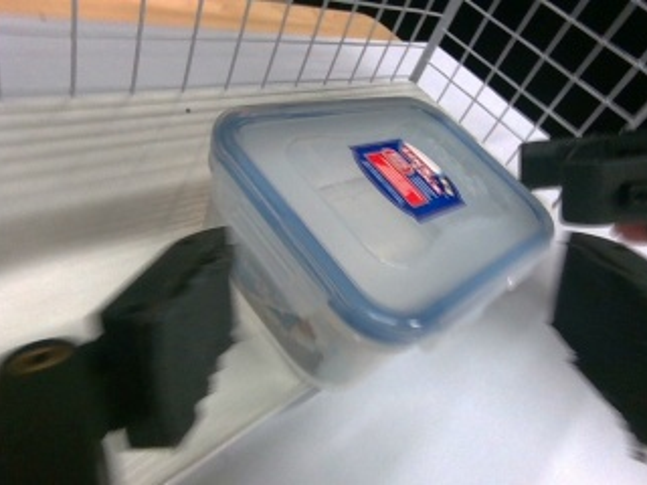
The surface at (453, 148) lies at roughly 18.5 cm from the camera.
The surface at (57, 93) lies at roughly 19.2 cm from the camera.
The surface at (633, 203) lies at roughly 16.2 cm from the camera.
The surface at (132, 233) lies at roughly 16.0 cm from the camera.
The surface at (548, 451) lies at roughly 18.2 cm from the camera.
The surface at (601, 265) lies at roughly 8.2 cm from the camera.
